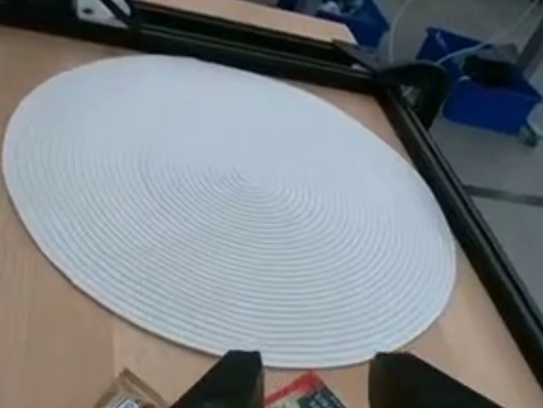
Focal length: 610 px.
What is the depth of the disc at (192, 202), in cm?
46.5
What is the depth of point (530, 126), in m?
2.785
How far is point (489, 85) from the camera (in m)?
2.664
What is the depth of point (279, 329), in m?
0.394
